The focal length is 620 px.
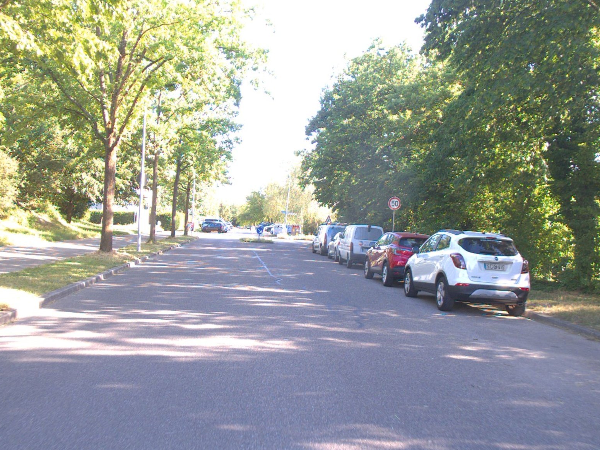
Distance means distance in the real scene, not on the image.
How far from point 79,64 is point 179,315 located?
460 centimetres

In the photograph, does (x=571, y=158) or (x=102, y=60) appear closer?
(x=102, y=60)

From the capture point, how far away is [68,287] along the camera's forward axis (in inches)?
518

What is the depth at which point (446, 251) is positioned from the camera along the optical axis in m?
13.5

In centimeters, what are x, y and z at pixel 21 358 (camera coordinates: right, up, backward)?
(-316, -144, -699)

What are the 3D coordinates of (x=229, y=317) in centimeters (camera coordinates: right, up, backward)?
(-117, -146, -1030)

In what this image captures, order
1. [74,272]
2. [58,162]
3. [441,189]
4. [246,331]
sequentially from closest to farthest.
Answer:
[246,331] → [74,272] → [441,189] → [58,162]

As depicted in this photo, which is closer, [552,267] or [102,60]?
[102,60]

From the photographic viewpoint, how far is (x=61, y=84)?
2363 cm

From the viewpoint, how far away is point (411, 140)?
2913cm

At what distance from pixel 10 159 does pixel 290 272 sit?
19648mm

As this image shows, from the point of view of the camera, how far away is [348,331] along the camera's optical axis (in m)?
9.39

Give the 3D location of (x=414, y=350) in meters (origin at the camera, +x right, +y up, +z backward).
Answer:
(1.48, -1.54, -8.13)

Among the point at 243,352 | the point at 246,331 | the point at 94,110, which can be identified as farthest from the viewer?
the point at 94,110

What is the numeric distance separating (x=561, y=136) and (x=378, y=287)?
6.79m

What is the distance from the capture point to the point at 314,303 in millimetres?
12622

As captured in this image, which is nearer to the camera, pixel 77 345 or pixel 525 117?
pixel 77 345

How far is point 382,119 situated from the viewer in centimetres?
3570

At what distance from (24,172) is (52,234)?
172 inches

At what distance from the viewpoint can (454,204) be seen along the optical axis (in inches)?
873

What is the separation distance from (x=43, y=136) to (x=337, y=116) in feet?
58.9

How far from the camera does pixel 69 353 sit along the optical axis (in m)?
7.26

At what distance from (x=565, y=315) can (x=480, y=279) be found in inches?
68.3
